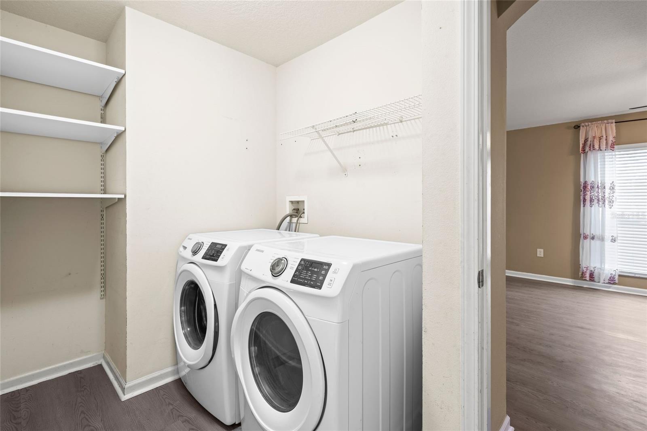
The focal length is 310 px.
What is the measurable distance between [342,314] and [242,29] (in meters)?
1.99

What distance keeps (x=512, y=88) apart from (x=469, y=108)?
9.08ft

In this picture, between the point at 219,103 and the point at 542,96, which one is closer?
the point at 219,103

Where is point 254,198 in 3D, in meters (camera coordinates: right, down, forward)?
(-0.56, -0.14, 2.52)

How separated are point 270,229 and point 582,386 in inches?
93.8

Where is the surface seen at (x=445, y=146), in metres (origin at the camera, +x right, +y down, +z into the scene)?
(0.43, -0.24, 1.08)

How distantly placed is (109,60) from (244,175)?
117cm

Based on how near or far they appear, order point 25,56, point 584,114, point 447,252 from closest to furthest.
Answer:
point 447,252
point 25,56
point 584,114

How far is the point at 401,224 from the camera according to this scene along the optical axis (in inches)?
70.9

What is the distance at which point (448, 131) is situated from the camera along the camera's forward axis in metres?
1.08

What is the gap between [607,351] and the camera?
7.96ft

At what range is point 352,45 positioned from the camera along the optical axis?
6.78 ft

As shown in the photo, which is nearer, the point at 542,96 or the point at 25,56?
the point at 25,56

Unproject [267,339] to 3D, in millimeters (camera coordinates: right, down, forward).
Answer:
(-248, 542, 1355)

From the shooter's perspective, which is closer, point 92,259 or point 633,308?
point 92,259

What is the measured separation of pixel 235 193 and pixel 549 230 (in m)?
4.65

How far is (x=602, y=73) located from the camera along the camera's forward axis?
277 centimetres

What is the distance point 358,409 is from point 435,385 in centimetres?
30

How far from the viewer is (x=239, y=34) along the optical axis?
2.14 m

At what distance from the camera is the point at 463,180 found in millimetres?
1033

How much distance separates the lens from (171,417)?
1.67m

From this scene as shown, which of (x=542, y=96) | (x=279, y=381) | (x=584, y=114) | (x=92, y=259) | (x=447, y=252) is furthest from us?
(x=584, y=114)

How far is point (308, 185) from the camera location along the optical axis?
94.1 inches
